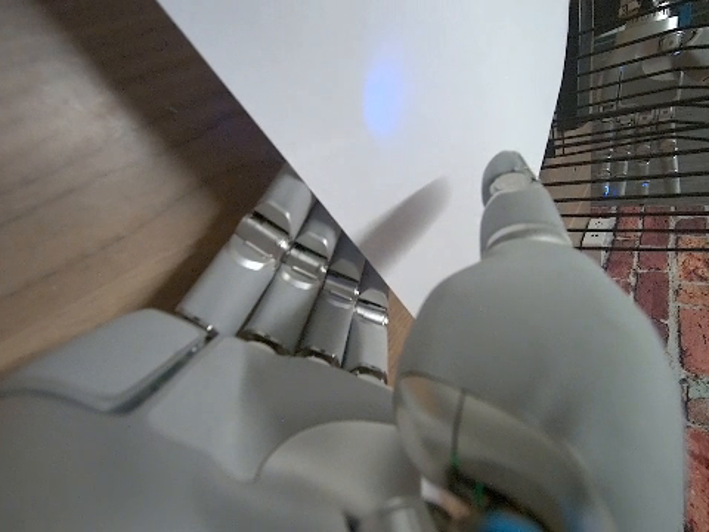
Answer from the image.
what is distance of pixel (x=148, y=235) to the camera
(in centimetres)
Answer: 12 cm
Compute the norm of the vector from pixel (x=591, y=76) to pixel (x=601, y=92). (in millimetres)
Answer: 27 mm
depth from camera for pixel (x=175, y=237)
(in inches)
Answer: 5 in
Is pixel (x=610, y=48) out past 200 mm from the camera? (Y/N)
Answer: Y
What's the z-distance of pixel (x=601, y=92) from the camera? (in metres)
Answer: 0.47 m
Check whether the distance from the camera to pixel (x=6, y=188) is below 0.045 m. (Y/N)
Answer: N
